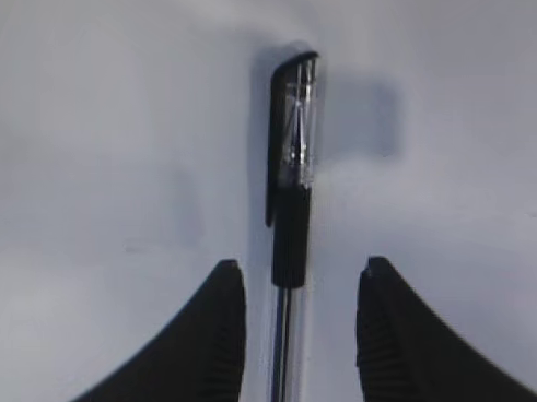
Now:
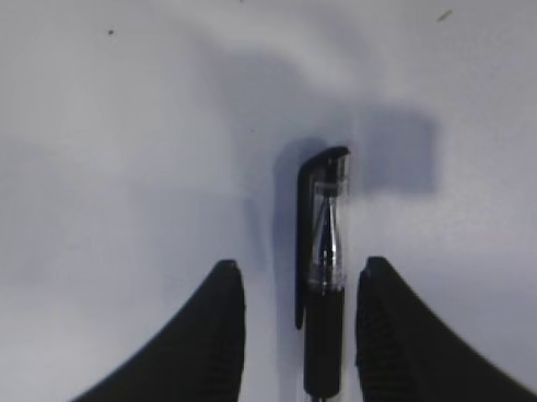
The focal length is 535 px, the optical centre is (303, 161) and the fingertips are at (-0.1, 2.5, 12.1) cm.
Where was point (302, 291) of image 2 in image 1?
[272, 190]
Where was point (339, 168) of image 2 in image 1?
[309, 71]
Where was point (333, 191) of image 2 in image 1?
[303, 91]
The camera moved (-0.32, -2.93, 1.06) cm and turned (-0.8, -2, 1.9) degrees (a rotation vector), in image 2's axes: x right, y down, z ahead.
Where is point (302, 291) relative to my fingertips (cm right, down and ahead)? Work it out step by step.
Same point in image 1: (272, 190)
Lens distortion: small
With the camera's turn undone = (272, 190) rotated by (0.8, 2, -1.9) degrees = (292, 183)
Parallax in y = 183 - 291 = -108 px
Pixels from centre = 183 - 161 = 22 px
Depth = (focal length * move down - pixels from centre * move ahead) / parallax = (535 * (-2.93) - 22 * 1.06) / (-108) = (-1567.55 - 23.32) / (-108) = -1590.87 / (-108) = 14.7 cm
Right of the camera = (x - centre x) * depth / focal length = (302 - 303) * 14.7 / 535 = 0.0 cm
Down from the camera = (y - centre y) * depth / focal length = (291 - 161) * 14.7 / 535 = 3.6 cm
Offset = (right, down, depth) - fingertips = (0.0, 3.6, 14.7) - (-0.1, 2.5, 12.1) = (0.1, 1.1, 2.6) cm
Would the fingertips close on that exact spot? no
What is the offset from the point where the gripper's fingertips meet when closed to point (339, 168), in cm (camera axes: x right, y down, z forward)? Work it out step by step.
Same point in image 1: (309, 71)
Lens distortion: small
With the camera's turn undone = (309, 71) rotated by (0.8, 2, -1.9) degrees = (325, 63)
Parallax in y = 63 - 168 = -105 px
Pixels from centre = 63 - 161 = -98 px
Depth = (focal length * move down - pixels from centre * move ahead) / parallax = (535 * (-2.93) - (-98) * 1.06) / (-105) = (-1567.55 - (-103.88)) / (-105) = -1463.67 / (-105) = 13.9 cm
Right of the camera = (x - centre x) * depth / focal length = (339 - 303) * 13.9 / 535 = 0.9 cm
Down from the camera = (y - centre y) * depth / focal length = (168 - 161) * 13.9 / 535 = 0.2 cm
Offset = (right, down, depth) - fingertips = (0.9, 0.2, 13.9) - (-0.1, 2.5, 12.1) = (1.0, -2.3, 1.8) cm
Would the fingertips close on that exact spot? no
